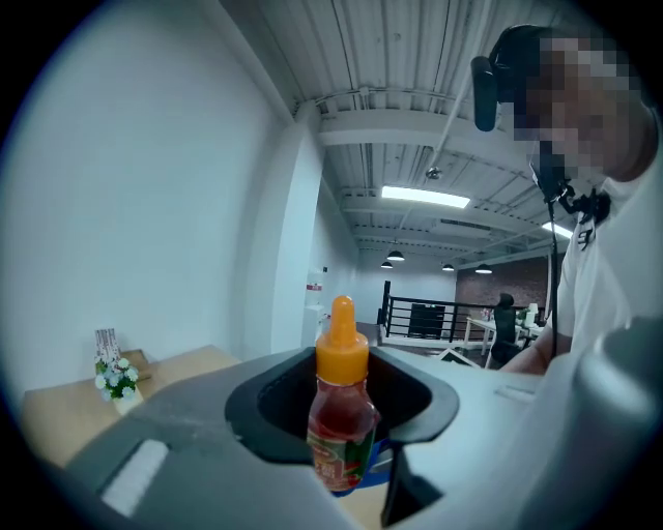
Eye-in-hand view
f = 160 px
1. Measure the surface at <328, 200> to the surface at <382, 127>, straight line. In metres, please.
roughly 1.551 metres
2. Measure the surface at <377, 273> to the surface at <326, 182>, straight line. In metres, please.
roughly 3.134 metres
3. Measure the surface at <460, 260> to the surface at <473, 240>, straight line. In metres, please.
roughly 0.913 metres
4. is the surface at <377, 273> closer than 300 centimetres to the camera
no
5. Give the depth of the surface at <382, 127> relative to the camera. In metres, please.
roughly 1.126 metres
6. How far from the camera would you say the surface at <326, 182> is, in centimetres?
roughly 214.9 centimetres
